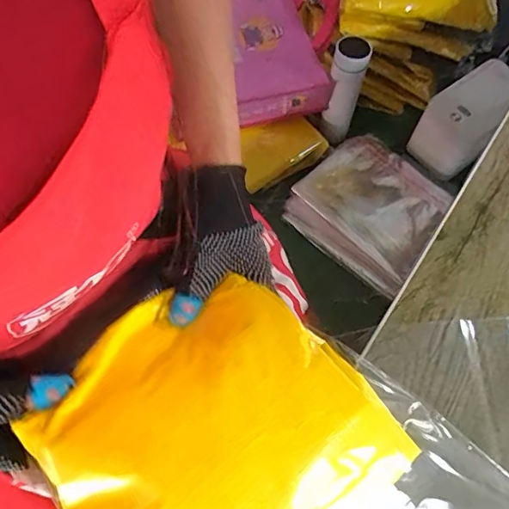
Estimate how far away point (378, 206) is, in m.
0.932
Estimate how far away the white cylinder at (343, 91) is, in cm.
93.5
